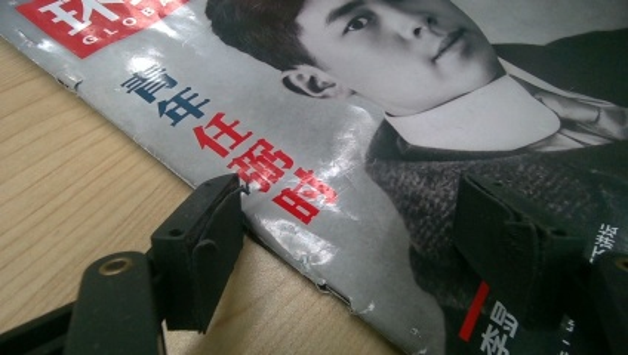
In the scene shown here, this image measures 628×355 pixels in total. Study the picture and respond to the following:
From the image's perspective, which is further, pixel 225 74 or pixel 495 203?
pixel 225 74

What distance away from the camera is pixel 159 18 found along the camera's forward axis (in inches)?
5.91

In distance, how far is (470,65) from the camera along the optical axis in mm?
144

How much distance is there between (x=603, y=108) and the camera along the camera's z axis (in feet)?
0.443

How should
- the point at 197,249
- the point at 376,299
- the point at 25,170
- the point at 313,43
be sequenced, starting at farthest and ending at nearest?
the point at 313,43
the point at 25,170
the point at 376,299
the point at 197,249

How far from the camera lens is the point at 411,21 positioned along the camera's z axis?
157mm

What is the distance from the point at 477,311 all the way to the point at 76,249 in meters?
0.125

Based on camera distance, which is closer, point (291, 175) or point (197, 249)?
point (197, 249)

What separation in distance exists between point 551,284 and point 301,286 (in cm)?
6.4

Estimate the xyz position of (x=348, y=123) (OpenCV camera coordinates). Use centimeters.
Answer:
(1.3, -2.1, 12.5)

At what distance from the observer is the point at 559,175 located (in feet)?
0.385

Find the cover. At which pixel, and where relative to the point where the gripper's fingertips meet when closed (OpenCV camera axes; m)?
(356, 148), offset (0.006, -0.018, 0.006)

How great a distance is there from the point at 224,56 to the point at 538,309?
0.138 meters

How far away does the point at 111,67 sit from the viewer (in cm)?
13.2

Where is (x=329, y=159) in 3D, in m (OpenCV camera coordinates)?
(0.005, -0.007, 0.117)

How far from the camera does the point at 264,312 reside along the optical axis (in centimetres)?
9.5

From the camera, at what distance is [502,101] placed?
0.134 metres

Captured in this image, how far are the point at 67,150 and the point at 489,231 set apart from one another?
0.472 feet
